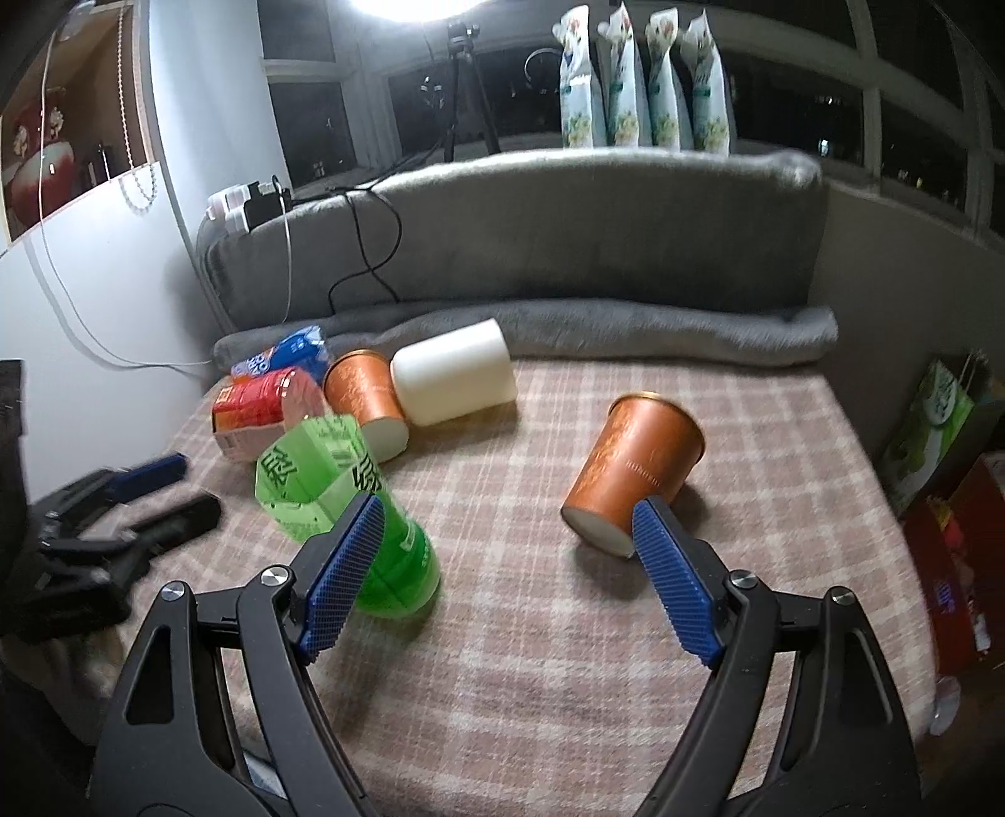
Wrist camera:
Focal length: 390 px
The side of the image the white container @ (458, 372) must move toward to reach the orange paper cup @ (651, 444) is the right.
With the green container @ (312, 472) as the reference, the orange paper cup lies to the right in the picture.
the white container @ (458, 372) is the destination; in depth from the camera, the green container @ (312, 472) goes farther
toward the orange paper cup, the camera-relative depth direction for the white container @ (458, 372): closer
